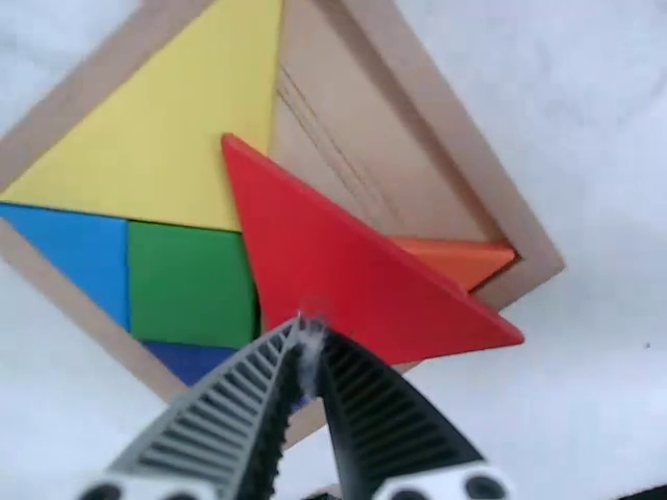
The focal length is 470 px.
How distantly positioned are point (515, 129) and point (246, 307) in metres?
0.090

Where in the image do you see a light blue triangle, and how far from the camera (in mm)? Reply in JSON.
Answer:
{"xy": [78, 250], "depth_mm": 130}

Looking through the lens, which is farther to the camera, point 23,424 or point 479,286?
point 23,424

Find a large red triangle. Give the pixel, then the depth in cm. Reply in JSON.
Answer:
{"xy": [344, 276], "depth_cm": 12.7}

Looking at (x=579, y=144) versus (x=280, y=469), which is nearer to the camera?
(x=579, y=144)

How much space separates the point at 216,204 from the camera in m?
0.126

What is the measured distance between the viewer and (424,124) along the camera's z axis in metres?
0.126

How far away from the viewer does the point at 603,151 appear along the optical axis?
13.0cm

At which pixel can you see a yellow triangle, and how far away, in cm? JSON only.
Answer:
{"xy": [167, 125], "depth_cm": 12.0}

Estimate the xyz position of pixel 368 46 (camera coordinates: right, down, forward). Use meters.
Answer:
(0.009, -0.052, 0.121)

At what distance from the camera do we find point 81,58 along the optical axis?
123mm

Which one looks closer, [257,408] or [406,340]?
[257,408]

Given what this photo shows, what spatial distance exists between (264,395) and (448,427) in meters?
0.037

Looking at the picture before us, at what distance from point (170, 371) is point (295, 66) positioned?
0.318ft

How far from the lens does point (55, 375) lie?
0.152 meters

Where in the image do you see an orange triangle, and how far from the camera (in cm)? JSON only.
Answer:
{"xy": [464, 260], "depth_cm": 13.1}

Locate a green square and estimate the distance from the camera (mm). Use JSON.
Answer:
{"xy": [188, 281], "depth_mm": 133}

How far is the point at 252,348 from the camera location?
109 millimetres

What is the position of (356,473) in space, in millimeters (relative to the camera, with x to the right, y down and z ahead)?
(4, 40, 84)

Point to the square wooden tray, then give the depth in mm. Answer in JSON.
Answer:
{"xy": [474, 167], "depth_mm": 128}

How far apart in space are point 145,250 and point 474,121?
0.096 meters

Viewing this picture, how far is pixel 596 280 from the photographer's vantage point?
142 mm

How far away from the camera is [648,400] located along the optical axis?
0.155 metres
